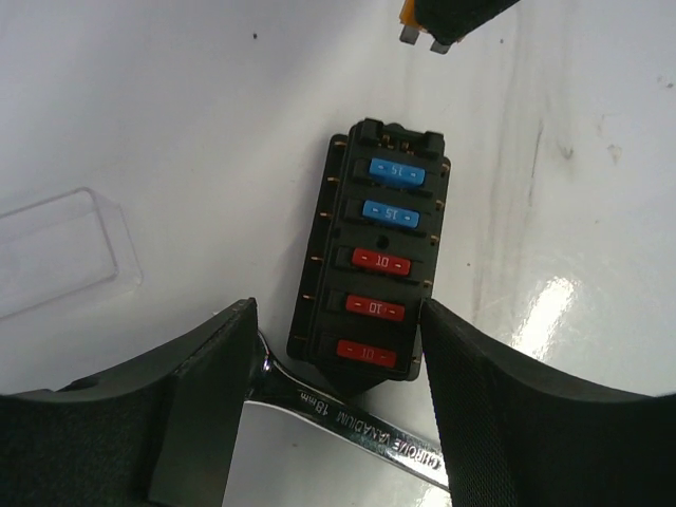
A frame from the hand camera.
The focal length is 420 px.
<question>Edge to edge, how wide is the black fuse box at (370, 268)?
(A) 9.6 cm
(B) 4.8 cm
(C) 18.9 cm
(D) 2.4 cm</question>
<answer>(B) 4.8 cm</answer>
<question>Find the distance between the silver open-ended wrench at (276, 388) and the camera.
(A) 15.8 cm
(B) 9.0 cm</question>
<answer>(A) 15.8 cm</answer>
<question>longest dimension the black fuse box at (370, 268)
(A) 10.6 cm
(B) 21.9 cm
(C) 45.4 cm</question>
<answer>(A) 10.6 cm</answer>
